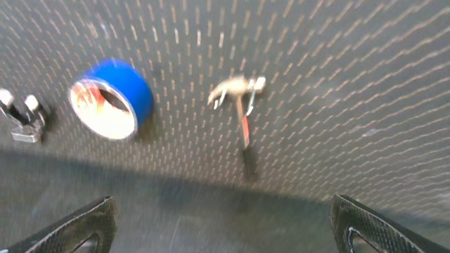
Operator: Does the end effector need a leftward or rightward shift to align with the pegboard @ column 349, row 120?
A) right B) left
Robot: A
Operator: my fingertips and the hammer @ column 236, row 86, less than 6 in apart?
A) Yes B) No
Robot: B
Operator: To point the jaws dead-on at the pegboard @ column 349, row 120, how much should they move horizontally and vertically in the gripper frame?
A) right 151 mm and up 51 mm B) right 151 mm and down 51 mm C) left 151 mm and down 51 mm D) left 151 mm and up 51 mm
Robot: B
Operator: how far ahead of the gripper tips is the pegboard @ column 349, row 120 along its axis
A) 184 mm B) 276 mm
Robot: A
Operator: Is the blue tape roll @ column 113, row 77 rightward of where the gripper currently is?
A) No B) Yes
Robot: A
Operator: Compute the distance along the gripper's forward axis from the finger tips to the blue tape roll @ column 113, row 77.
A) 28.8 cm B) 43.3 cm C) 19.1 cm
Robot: C
